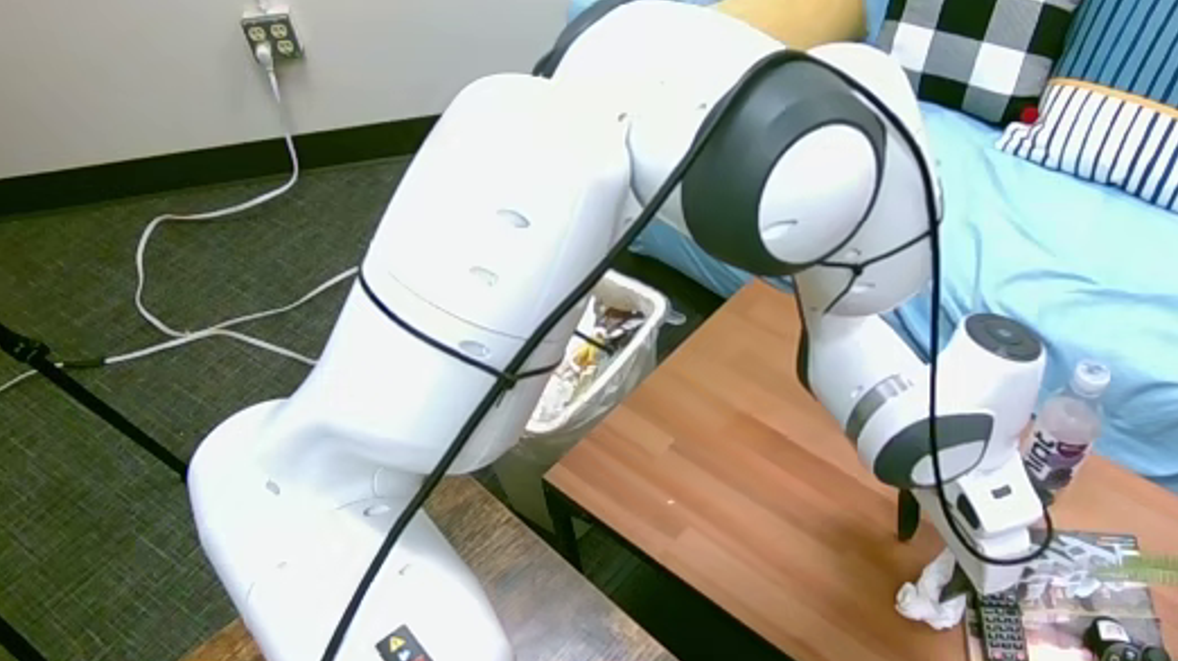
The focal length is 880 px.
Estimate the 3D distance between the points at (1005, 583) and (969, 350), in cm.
24.3
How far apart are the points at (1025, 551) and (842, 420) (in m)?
0.21
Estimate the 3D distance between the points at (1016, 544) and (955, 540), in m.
0.07
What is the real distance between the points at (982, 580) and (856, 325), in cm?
27.0
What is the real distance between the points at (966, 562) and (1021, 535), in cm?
6.8
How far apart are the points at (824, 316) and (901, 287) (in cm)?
17.9
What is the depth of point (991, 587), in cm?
81.4
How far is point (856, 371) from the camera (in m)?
0.76
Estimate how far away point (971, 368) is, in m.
0.72
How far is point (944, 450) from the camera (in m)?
0.71
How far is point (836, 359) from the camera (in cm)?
77.5
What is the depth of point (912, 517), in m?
0.96
